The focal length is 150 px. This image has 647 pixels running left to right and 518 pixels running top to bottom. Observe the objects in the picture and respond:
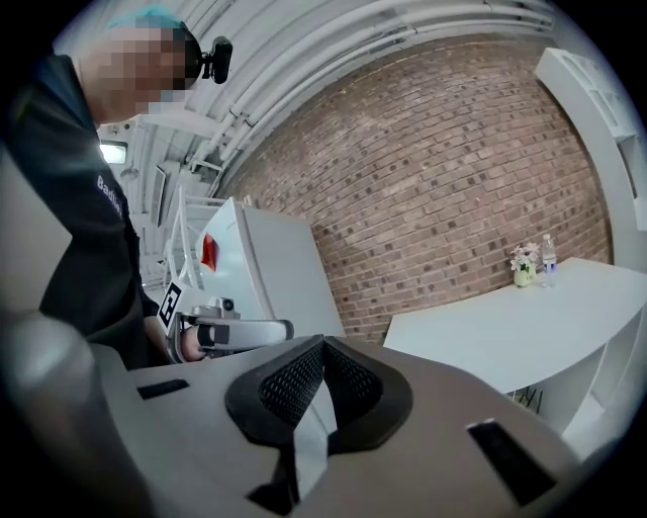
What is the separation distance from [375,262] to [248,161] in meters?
1.548

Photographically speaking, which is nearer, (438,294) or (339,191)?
(438,294)

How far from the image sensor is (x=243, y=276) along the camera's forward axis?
1.658 ft

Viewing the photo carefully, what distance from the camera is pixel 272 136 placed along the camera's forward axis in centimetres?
112.9

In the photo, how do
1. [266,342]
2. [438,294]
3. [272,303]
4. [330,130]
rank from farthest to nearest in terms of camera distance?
[330,130] → [438,294] → [272,303] → [266,342]

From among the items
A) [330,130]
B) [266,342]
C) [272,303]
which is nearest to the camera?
[266,342]

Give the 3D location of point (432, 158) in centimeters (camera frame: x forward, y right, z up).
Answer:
(62.1, 56.9, 52.6)

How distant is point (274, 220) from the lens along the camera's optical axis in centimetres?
69.3

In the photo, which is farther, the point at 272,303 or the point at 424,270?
the point at 424,270

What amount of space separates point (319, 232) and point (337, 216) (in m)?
0.160

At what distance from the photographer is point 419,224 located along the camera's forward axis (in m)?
0.711

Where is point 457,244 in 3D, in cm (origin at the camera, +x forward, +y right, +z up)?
(62.3, 66.9, 6.9)

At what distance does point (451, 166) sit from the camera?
0.580m

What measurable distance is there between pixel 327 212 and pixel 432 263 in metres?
0.683

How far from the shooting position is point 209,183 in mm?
1406

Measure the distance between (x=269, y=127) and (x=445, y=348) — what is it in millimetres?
1928

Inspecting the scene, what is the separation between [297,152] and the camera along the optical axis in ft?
3.334

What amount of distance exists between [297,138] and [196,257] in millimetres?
1111

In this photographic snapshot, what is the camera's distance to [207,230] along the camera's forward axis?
1.946ft

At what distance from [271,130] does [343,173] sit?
935mm

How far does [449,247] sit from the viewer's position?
645 mm

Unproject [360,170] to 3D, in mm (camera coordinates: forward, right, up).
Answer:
(821, 214, 520)
